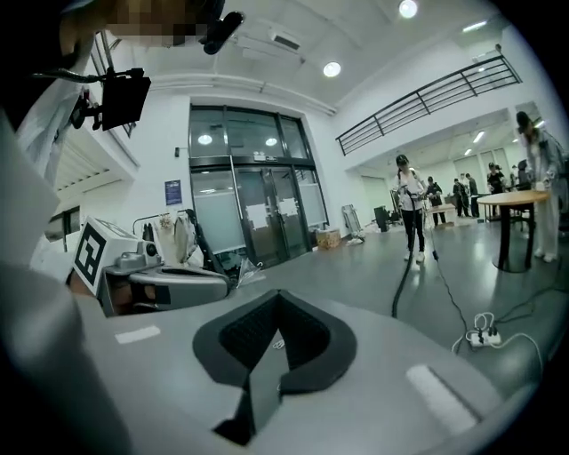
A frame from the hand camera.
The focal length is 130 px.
camera-to-pixel [203, 123] distance: 2.60 m
camera-to-pixel [387, 293] distance: 1.15 m
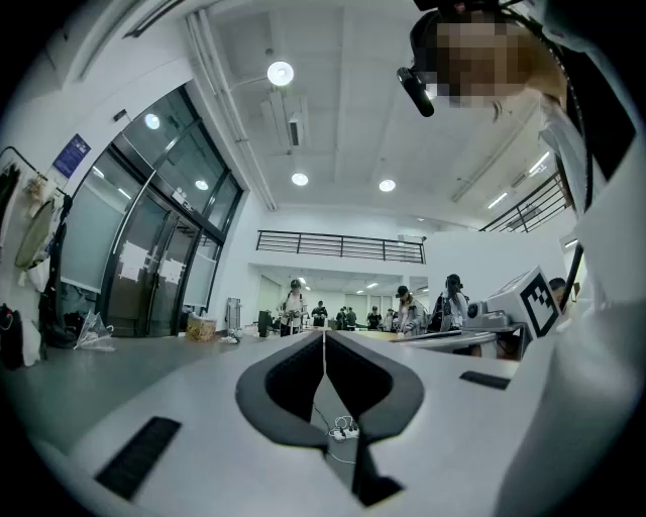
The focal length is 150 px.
camera-to-pixel [292, 227] distance: 5.50 m
camera-to-pixel [299, 247] distance: 5.18 m
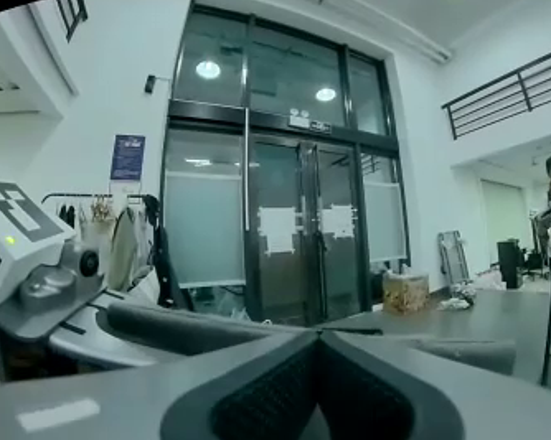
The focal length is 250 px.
camera-to-pixel [335, 152] distance: 3.48 m
camera-to-pixel [192, 35] distance: 2.95 m
